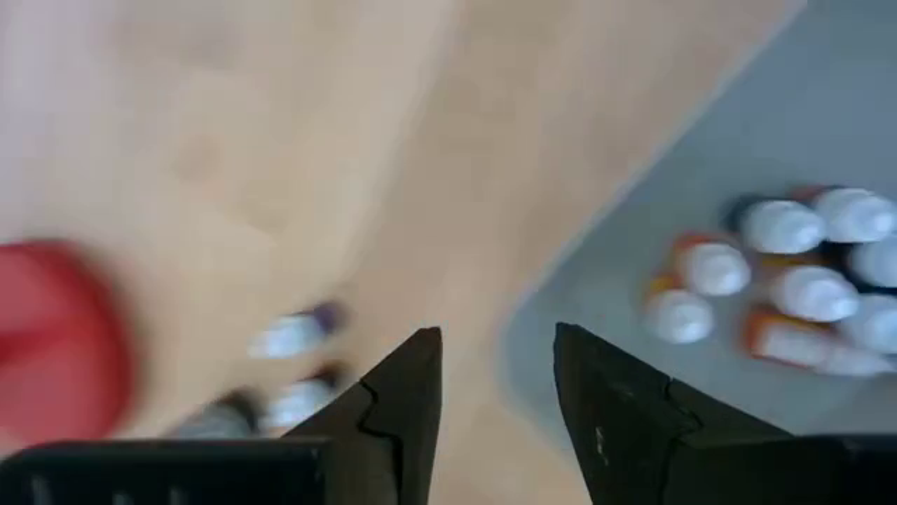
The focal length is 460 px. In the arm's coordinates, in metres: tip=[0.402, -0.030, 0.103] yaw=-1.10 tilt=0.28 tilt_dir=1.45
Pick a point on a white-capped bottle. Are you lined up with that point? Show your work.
White-capped bottle: at (866, 328)
Spot straight below the gripper: (528, 256)
Error right in the picture ≈ 0.125 m
Error up in the picture ≈ -0.019 m
Picture right, in the arm's axes = (cos(yaw), sin(yaw)) = (cos(-1.10), sin(-1.10)) = (0.454, -0.891)
Picture up, in the arm's axes = (-sin(yaw), cos(yaw)) = (0.891, 0.454)
Move = error right × picture right + error up × picture up = 0.125 × (0.454, -0.891) + (-0.019) × (0.891, 0.454) = (0.040, -0.120) m
Target = tip + move = (0.402, -0.030) + (0.040, -0.120) = (0.442, -0.150) m
Length of the move = √(0.040² + (-0.120)²) = 0.126 m
Lined up (within 0.02 m)? 0.126 ≥ 0.02, so no
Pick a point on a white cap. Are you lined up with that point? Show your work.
White cap: at (782, 229)
Spot straight below the gripper: (528, 256)
Error right in the picture ≈ 0.098 m
Error up in the picture ≈ 0.016 m
Picture right, in the arm's axes = (cos(yaw), sin(yaw)) = (cos(-1.10), sin(-1.10)) = (0.454, -0.891)
Picture up, in the arm's axes = (-sin(yaw), cos(yaw)) = (0.891, 0.454)
Move = error right × picture right + error up × picture up = 0.098 × (0.454, -0.891) + 0.016 × (0.891, 0.454) = (0.059, -0.080) m
Target = tip + move = (0.402, -0.030) + (0.059, -0.080) = (0.461, -0.110) m
Length of the move = √(0.059² + (-0.080)²) = 0.099 m
Lined up (within 0.02 m)? 0.099 ≥ 0.02, so no
